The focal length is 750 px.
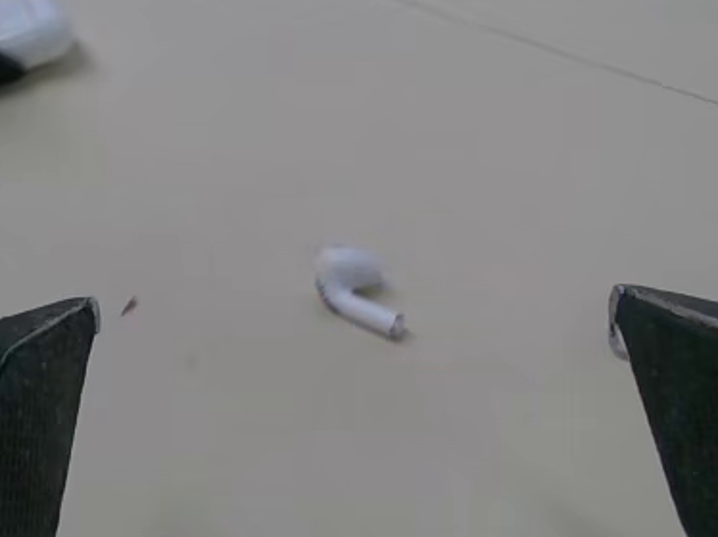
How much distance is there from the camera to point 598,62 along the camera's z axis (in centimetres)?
31.2

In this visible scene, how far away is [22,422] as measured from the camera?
0.072 m

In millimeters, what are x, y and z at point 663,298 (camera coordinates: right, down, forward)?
(38, 4, 98)

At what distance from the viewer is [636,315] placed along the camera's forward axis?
0.331ft

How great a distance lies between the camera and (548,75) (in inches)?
11.96

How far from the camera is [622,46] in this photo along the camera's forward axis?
0.323m

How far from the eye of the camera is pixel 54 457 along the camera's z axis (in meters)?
0.083

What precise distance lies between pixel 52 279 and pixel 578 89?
207 millimetres

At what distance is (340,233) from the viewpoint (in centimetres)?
22.8

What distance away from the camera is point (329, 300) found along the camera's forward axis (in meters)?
0.203

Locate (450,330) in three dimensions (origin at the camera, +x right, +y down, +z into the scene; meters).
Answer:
(0.023, 0.016, 0.199)

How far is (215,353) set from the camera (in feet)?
0.622

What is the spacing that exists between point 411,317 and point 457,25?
188 mm

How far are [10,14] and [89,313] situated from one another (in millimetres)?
253

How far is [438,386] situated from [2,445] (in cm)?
12.8

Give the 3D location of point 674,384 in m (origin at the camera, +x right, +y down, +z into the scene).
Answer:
(0.037, 0.013, 0.090)

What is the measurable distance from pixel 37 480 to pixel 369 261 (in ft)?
0.448
